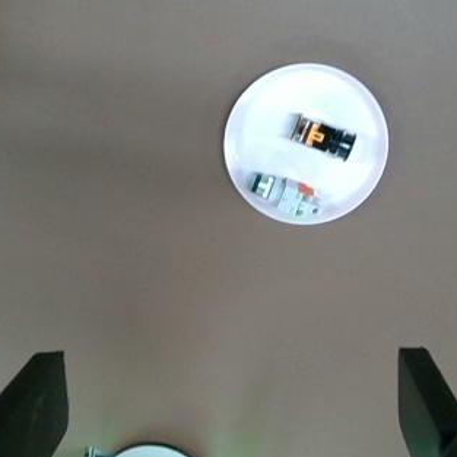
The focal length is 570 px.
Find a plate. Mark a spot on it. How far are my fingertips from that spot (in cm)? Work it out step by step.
Where the fingertips would meet: at (232, 359), depth ≈ 16.4 cm
Plate: at (319, 92), depth ≈ 63.7 cm
Ahead = object depth − fingertip depth = 63.7 − 16.4 = 47.3 cm
Right of the fingertips ≈ 6.7 cm
Down from the fingertips ≈ -12.9 cm
Distance = √(ahead² + right² + down²) = √(47.3² + 6.7² + (-12.9)²) = 49.5 cm
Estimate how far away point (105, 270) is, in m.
0.69
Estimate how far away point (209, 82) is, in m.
0.64
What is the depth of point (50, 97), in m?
0.65
